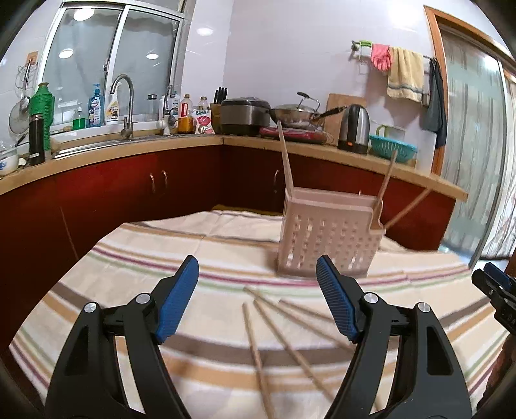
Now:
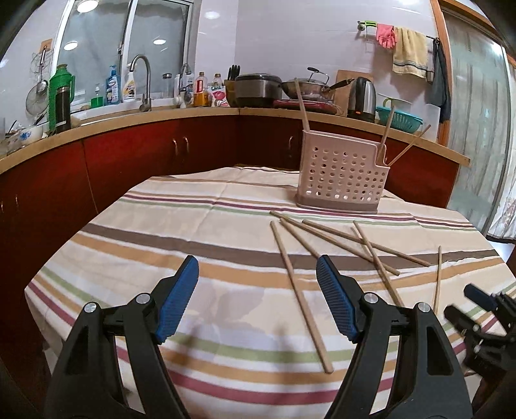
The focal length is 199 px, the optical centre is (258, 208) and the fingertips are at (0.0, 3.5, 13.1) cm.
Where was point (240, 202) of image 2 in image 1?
[213, 271]
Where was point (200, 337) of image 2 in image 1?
out of view
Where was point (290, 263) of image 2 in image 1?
[260, 361]
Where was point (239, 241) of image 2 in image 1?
[208, 329]
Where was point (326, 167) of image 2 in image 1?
[311, 237]
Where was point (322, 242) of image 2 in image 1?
[299, 330]
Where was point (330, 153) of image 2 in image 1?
[316, 222]
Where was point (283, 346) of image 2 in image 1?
out of view
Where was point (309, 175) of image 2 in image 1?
[291, 245]
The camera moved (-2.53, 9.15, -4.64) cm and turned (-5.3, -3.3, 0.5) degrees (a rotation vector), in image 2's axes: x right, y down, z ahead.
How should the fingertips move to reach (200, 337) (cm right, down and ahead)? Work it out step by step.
In image 1: out of view, so can't triangulate
Estimated depth: about 15.0 cm
Right of the camera: about -5.4 cm
Down from the camera: about 12.0 cm
From the fingertips = (right, down, depth) - fingertips = (-5.4, 12.0, 15.0) - (0.0, 3.5, 13.1) = (-5.4, 8.5, 1.9) cm
Between the fingers? no
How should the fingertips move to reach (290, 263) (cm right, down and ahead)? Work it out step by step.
In image 1: (260, 361)
Lens distortion: too large to triangulate
Estimated depth: about 24.4 cm
Right of the camera: about 4.1 cm
Down from the camera: about 7.1 cm
From the fingertips = (right, down, depth) - fingertips = (4.1, 7.1, 24.4) - (0.0, 3.5, 13.1) = (4.1, 3.6, 11.3) cm
Between the fingers? no
